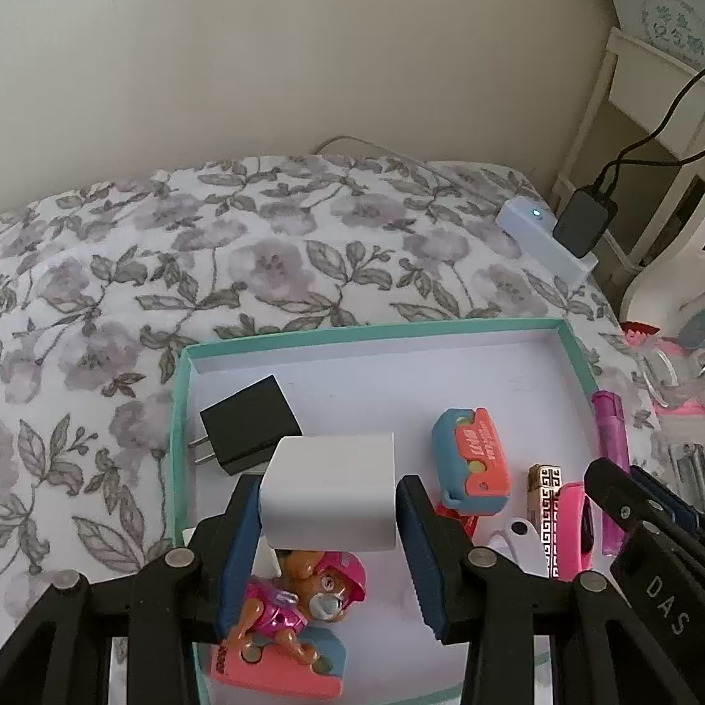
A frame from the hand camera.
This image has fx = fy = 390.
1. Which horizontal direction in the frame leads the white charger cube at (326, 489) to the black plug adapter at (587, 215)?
right
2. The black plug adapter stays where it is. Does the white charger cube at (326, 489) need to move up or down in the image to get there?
up
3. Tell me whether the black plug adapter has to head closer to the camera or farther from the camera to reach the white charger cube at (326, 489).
closer
